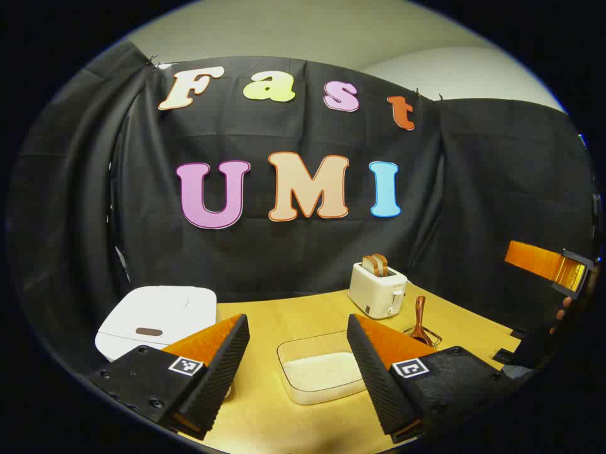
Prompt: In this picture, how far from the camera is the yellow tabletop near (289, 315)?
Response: 606 mm.

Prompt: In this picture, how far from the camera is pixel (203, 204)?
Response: 685 mm.

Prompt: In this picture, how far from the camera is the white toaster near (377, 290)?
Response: 537 mm.

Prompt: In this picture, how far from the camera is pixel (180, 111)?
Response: 595 mm.

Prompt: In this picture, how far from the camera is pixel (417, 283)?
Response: 821 mm.

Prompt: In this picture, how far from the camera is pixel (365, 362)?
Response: 86 mm.

